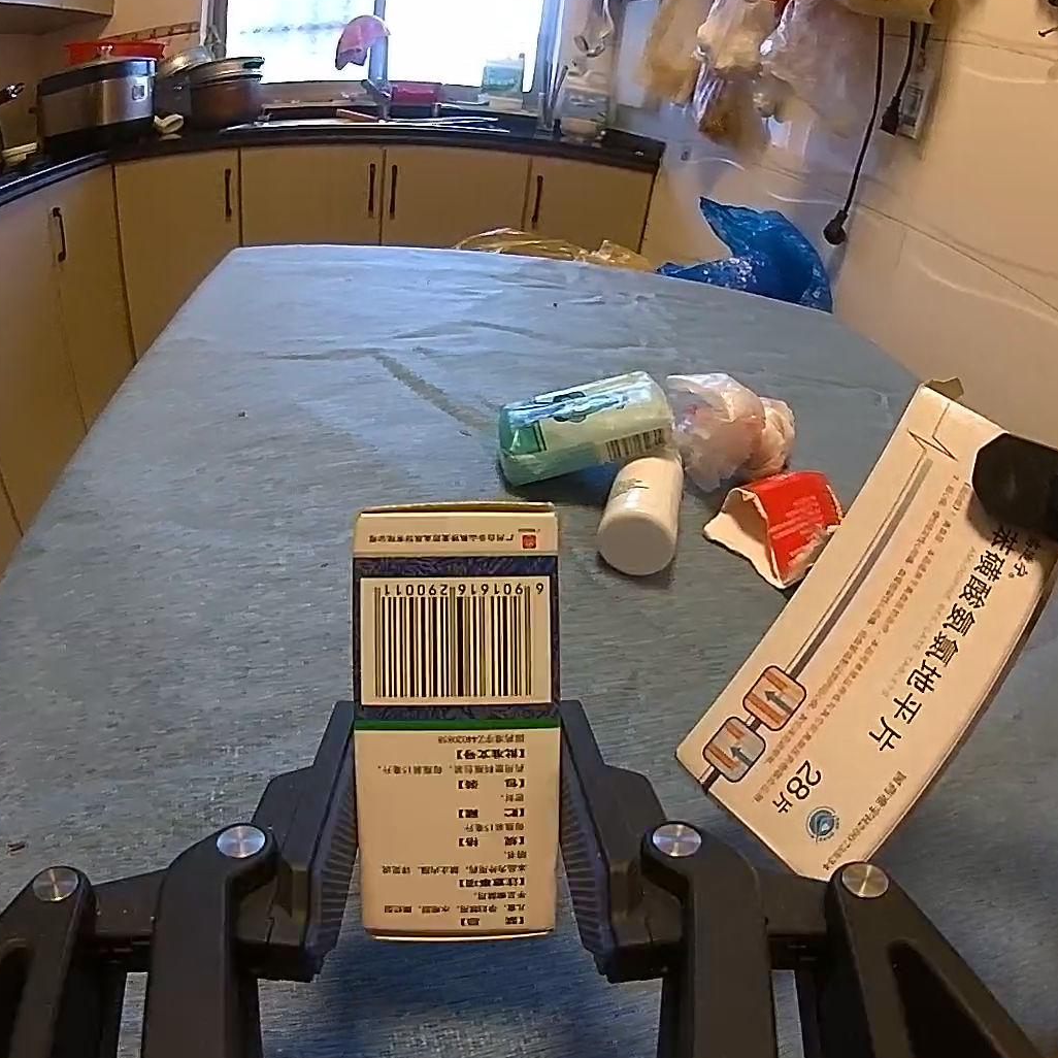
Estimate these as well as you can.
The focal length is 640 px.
Hey, how wide's the white bottle at pixel (637, 532) (millimeters)?
Answer:
27
